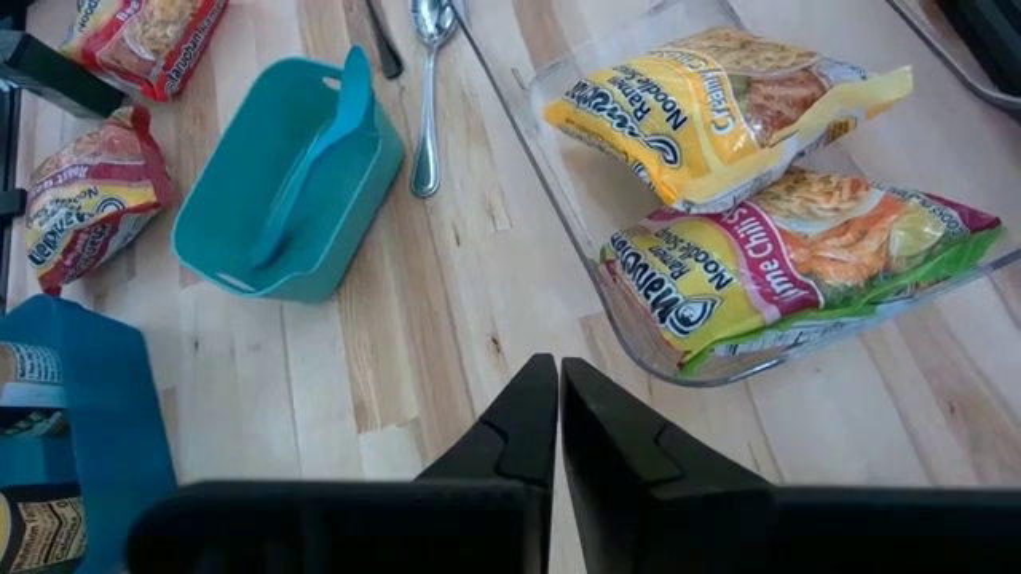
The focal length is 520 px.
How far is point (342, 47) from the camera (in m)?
0.42
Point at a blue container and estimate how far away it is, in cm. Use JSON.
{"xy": [115, 459], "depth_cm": 31.7}
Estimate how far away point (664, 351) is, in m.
0.20
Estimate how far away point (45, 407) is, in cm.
31.5
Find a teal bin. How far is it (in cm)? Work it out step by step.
Position in the image: (289, 109)
Opposite edges: (218, 145), (370, 224)
Span in pixels = sqrt((370 - 218)**2 + (224 - 145)**2) = 171 px
Physical span ~ 11.4 cm
Depth = focal length * physical span / span in pixels = 520 * 11.4 / 171 = 34.7 cm
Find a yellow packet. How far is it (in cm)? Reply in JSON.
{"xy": [725, 104], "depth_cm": 22.7}
